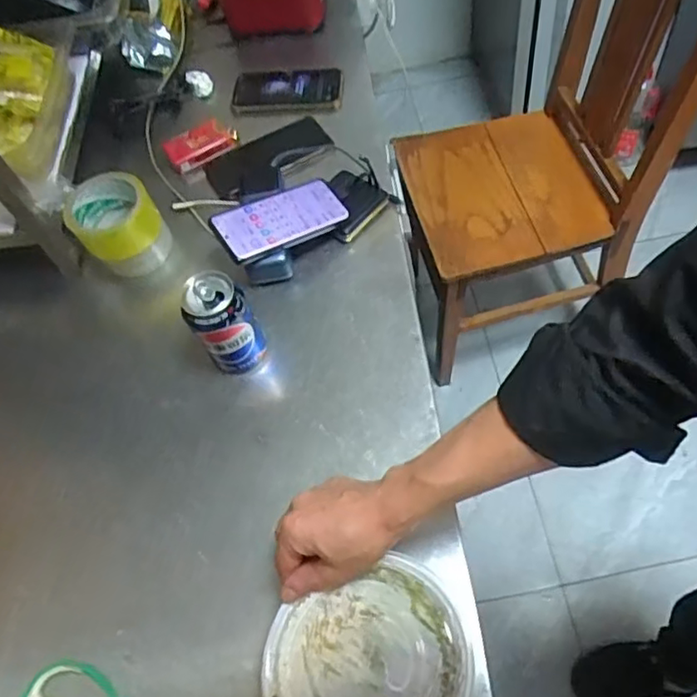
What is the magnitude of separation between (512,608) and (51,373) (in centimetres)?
94.7

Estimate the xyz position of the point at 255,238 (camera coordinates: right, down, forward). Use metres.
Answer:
(-0.106, -0.128, 0.729)

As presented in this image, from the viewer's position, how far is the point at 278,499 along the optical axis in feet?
2.059

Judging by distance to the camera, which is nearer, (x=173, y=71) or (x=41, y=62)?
(x=41, y=62)

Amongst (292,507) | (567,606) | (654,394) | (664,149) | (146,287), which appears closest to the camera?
(654,394)

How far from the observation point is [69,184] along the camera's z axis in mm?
785

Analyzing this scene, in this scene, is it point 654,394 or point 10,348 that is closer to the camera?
point 654,394

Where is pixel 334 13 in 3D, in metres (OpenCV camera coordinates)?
(-0.021, -0.554, 1.032)

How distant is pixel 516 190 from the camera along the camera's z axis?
1.224 metres

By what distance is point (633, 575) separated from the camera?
123.6 centimetres

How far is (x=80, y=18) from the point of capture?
0.912 meters

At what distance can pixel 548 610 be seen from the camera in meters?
1.221

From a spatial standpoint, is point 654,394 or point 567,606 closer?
point 654,394

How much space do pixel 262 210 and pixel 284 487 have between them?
1.092 ft

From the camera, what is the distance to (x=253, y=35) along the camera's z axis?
1051 millimetres

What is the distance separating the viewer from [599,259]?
126.1cm

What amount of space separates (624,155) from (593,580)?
3.983 feet

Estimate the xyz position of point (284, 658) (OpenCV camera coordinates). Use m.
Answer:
(-0.052, 0.253, 0.512)

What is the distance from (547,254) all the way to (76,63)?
82.8 cm

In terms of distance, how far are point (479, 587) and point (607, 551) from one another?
11.11 inches

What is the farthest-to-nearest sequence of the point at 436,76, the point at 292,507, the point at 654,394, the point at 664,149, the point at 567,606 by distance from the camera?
the point at 436,76 > the point at 567,606 > the point at 664,149 > the point at 292,507 > the point at 654,394

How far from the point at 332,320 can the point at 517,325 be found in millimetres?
944

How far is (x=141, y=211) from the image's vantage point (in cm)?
74.6
